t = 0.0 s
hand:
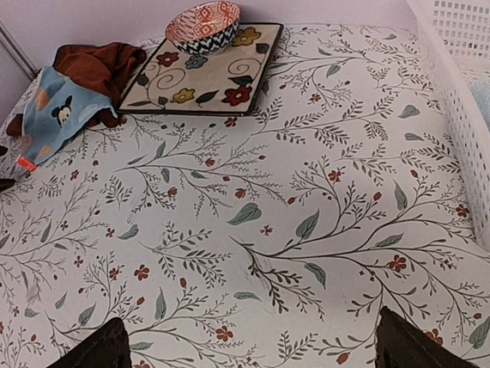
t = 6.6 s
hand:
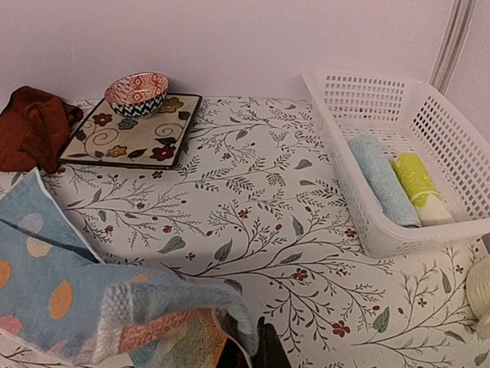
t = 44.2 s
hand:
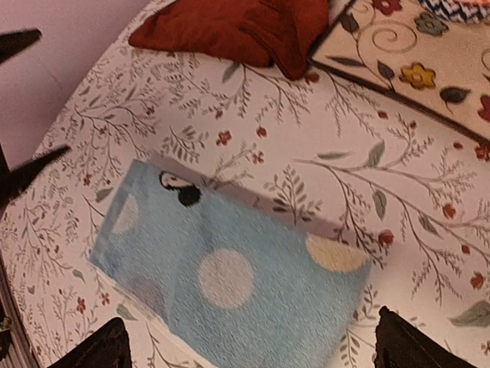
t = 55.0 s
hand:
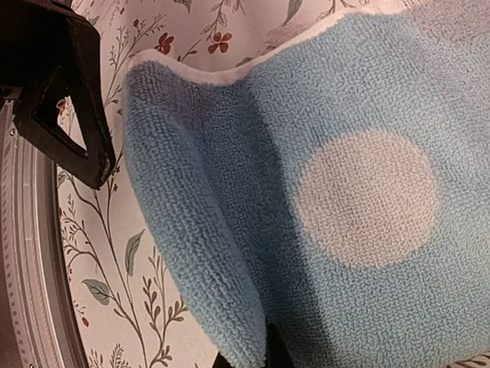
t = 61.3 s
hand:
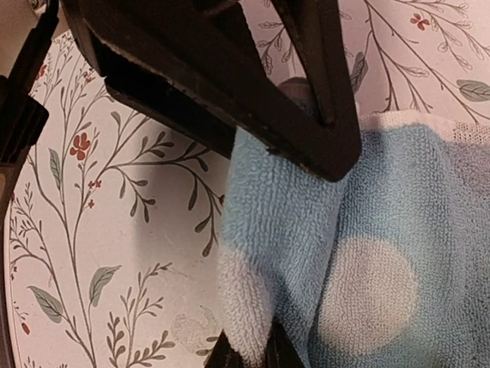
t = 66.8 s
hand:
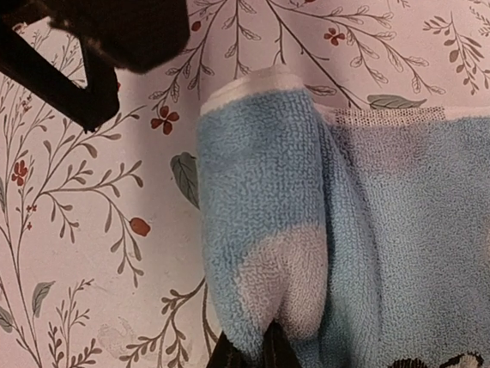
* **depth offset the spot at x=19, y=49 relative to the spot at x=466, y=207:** -4 centimeters.
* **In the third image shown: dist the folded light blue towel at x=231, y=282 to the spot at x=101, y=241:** 15 centimeters.
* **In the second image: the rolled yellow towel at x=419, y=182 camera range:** 33 centimeters.
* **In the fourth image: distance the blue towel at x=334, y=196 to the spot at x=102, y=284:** 15 centimeters.
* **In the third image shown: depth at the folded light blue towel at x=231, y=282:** 21 centimeters.
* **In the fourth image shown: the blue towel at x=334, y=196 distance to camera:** 10 centimeters.
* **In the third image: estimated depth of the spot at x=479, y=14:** 16 centimeters.
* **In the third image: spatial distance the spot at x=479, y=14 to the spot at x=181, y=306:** 35 centimeters.
